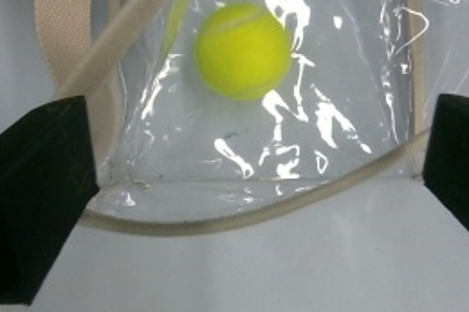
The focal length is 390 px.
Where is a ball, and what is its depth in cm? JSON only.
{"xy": [244, 40], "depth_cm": 28.2}
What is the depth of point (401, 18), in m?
0.330
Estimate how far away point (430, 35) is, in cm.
33.1
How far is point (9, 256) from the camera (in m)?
0.064
